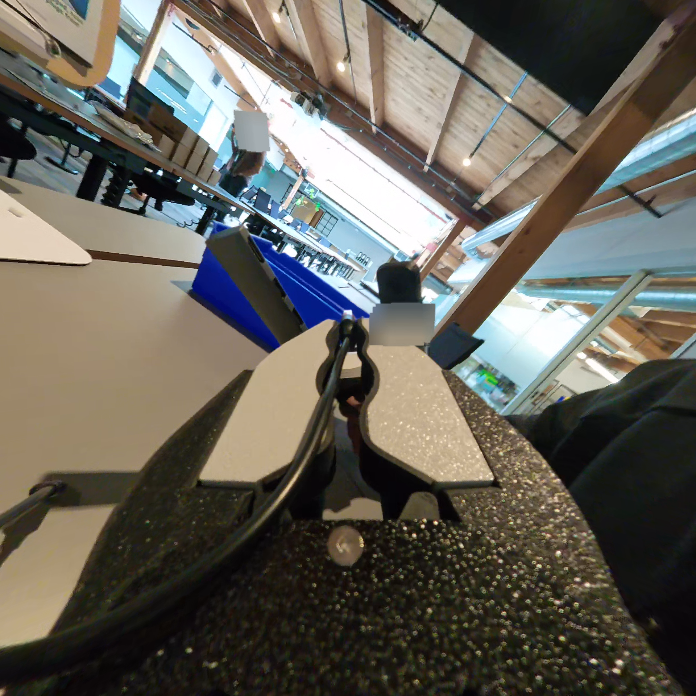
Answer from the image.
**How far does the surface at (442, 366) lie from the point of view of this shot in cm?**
109.7 cm

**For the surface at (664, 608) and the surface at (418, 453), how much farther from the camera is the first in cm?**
14.6 cm

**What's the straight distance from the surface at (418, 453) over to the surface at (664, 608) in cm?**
31.0 cm

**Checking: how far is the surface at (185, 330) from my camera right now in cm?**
32.8 cm

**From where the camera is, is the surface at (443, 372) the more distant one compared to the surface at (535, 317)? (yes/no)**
No

